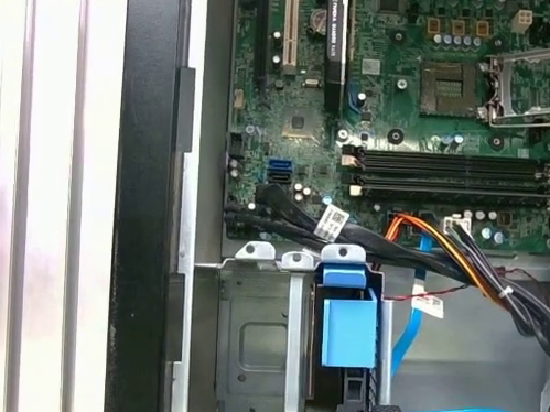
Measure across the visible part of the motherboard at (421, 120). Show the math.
Actual size ≈ 22.4 cm
Endpoints: (231, 119), (541, 121)
Size in the image = √((541 − 231)² + (121 − 119)²) = 310 px
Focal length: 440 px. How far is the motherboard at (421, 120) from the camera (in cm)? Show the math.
Distance from the camera = focal length × actual size / size in the image = 440 × 22.4 / 310 = 31.8 cm
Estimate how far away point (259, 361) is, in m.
0.322
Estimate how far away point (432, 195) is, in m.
0.294
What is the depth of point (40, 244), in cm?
32.2
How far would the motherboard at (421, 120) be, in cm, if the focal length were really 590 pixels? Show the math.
Distance from the camera = focal length × actual size / size in the image = 590 × 22.4 / 310 = 42.6 cm
